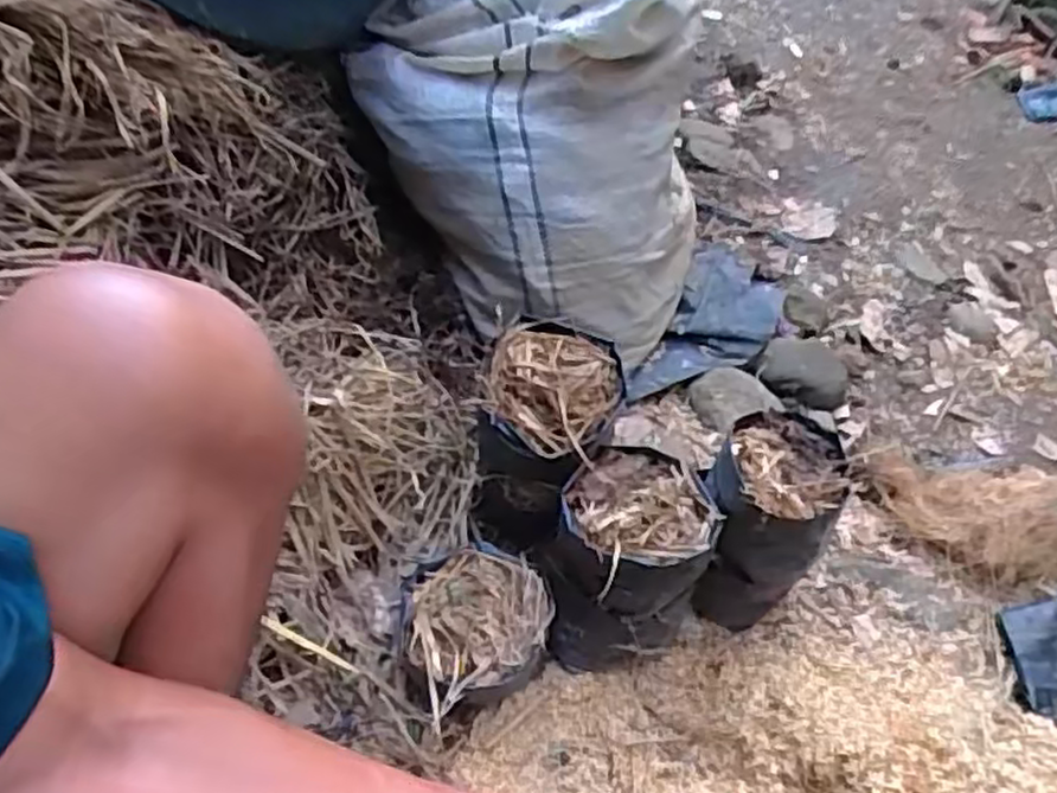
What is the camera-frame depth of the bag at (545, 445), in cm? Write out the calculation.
Opposite edges: (572, 329), (498, 544)
Real span across the view ≈ 19.2 cm
Span in the image = √((572 - 498)² + (544 - 329)²) = 227 px
Focal length ≈ 870 px
Distance from the camera = focal length × real span / span in the image = 870 × 19.2 / 227 = 73.6 cm
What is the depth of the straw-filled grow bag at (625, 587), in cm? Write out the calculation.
Opposite edges: (612, 445), (612, 668)
Real span across the view ≈ 17.4 cm
Span in the image = 668 - 445 = 223 px
Distance from the camera = focal length × real span / span in the image = 870 × 17.4 / 223 = 67.9 cm
